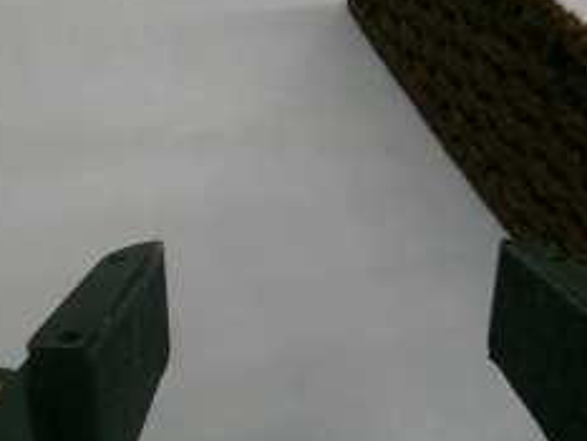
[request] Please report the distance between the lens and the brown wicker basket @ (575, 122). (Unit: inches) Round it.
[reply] 7 inches
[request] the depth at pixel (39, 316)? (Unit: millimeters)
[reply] 161 millimeters
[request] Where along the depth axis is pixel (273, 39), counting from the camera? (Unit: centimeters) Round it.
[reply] 28 centimeters
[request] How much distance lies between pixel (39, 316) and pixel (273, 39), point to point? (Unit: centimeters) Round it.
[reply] 19 centimeters
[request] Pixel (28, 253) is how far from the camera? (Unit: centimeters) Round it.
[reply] 18 centimeters
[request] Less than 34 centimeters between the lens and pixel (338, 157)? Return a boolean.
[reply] true
